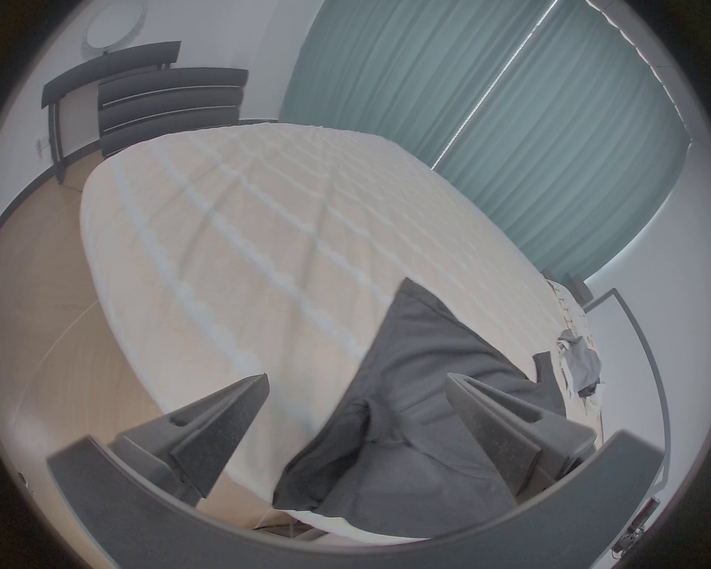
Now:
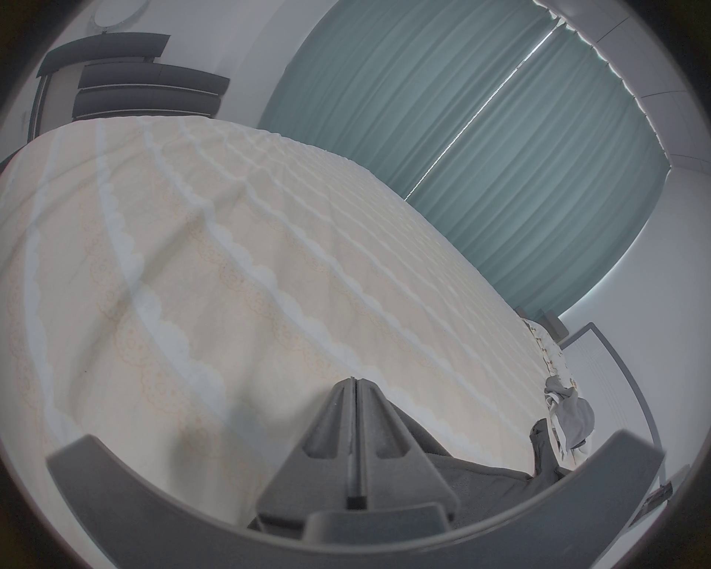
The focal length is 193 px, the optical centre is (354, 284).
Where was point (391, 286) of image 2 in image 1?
[426, 240]
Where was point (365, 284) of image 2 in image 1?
[412, 238]
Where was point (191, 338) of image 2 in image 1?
[347, 257]
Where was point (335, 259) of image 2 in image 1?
[393, 224]
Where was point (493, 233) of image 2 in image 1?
[519, 197]
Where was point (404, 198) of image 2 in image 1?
[432, 166]
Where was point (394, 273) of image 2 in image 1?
[428, 232]
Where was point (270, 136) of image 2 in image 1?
[318, 131]
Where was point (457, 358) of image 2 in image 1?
[471, 285]
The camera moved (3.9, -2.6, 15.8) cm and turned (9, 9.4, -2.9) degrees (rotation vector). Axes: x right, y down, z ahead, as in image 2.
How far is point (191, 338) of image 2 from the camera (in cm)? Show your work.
Match in image 1: (347, 257)
Lens distortion: too large to triangulate
Estimated depth ≈ 8.3 cm
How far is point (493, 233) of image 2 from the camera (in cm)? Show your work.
Match in image 1: (519, 197)
Lens distortion: too large to triangulate
Estimated depth ≈ 121.1 cm
